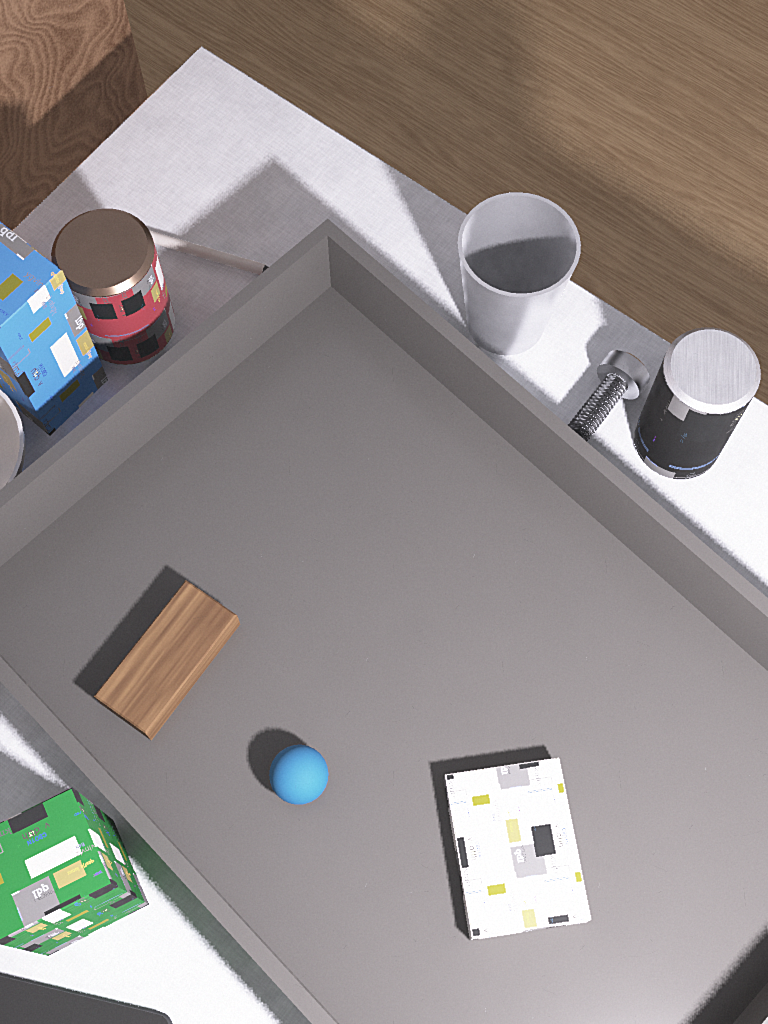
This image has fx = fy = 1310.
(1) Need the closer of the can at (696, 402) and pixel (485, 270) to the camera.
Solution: can at (696, 402)
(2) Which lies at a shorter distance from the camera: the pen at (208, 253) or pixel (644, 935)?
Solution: pixel (644, 935)
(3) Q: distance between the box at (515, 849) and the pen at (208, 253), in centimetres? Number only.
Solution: 52.3
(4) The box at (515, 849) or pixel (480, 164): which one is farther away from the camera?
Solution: pixel (480, 164)
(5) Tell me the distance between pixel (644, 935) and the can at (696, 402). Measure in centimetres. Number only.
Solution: 35.6
